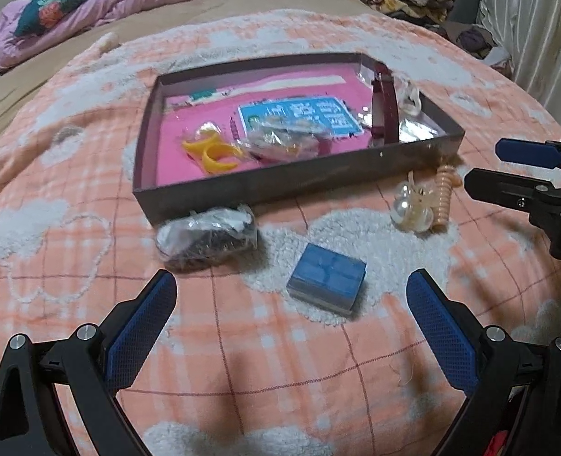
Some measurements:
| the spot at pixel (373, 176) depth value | 237 mm |
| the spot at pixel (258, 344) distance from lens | 167 mm |
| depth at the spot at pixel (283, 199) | 226 mm |
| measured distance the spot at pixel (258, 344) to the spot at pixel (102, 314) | 113 mm |
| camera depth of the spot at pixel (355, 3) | 860 mm |
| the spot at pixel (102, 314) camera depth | 169 mm |
